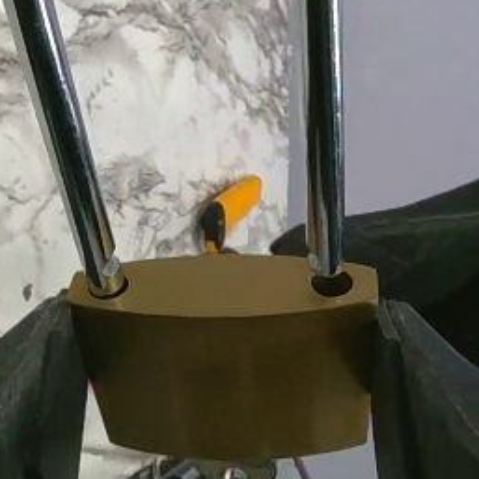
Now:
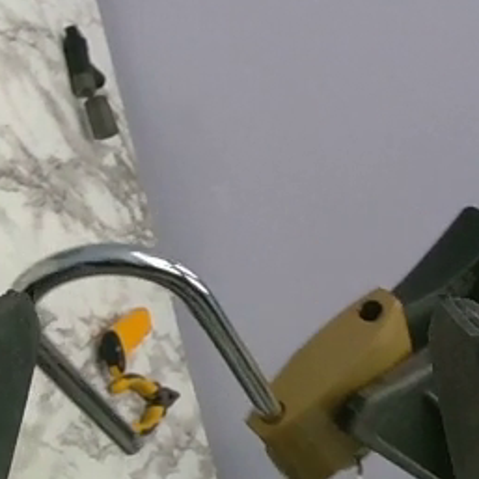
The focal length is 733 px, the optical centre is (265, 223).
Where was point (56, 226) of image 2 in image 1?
[189, 76]
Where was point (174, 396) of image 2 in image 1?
hidden
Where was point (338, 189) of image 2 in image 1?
out of view
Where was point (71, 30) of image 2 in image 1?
out of view
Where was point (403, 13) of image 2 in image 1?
out of view
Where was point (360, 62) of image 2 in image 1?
out of view
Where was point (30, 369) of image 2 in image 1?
on the gripper
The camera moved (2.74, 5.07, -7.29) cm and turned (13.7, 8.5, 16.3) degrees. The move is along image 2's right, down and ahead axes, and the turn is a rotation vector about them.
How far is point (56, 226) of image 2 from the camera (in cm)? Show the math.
Same point in image 1: (189, 76)
Lens distortion: small
With the camera's turn undone = (189, 76) rotated by (-13.7, -8.5, -16.3) degrees = (65, 293)
Disparity in y = 293 - 226 = 67 px
Pixels from centre = 293 - 223 = 70 px
Depth = (focal length * move down - pixels from centre * move ahead) / disparity = (733 * 5.07 - 70 * (-7.29)) / 67 = (3716.31 - (-510.3)) / 67 = 4226.61 / 67 = 63.1 cm
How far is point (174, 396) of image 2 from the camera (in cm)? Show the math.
Same point in image 1: hidden, so can't triangulate
Depth by eye: about 76.9 cm
